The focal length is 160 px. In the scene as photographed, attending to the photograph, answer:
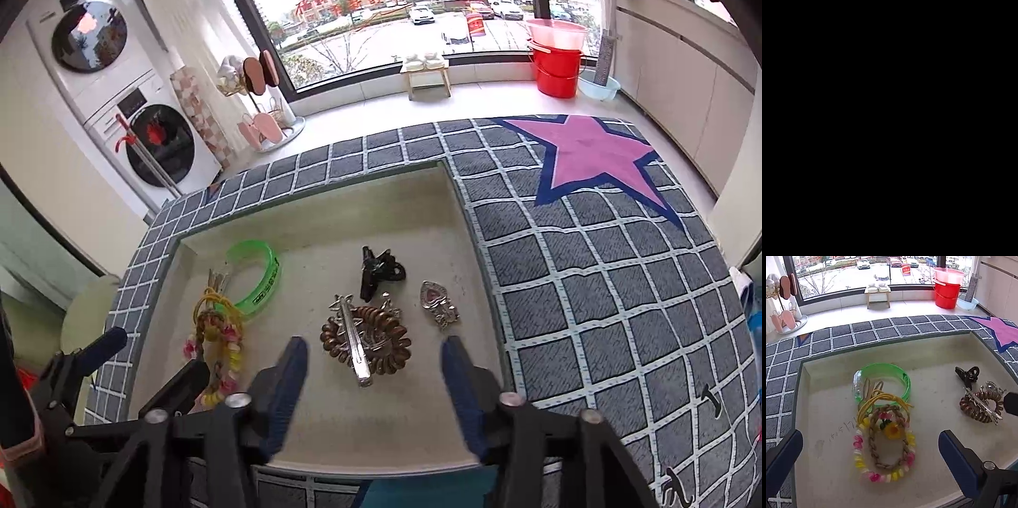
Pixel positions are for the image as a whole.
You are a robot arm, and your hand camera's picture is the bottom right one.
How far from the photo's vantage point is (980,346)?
9.74 inches

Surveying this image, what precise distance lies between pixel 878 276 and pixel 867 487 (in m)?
1.998

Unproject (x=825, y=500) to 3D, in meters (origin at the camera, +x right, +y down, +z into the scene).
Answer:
(-0.061, 0.117, 0.119)

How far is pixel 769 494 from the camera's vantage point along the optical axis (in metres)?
0.047

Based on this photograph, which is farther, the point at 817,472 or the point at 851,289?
the point at 851,289

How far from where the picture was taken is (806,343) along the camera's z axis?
0.293 metres

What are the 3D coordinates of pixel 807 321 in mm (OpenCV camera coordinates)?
(-913, -680, 1530)

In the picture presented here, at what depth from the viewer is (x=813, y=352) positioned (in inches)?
10.76

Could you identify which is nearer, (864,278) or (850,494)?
(850,494)

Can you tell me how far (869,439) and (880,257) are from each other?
1955mm

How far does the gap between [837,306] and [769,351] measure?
1.667 metres

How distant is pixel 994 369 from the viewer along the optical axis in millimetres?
228

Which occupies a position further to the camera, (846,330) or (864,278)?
(864,278)

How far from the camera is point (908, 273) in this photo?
64.54 inches

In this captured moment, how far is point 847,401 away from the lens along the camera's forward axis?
0.199 m

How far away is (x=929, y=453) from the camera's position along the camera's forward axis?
15.7 centimetres

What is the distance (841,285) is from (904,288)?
73.8cm
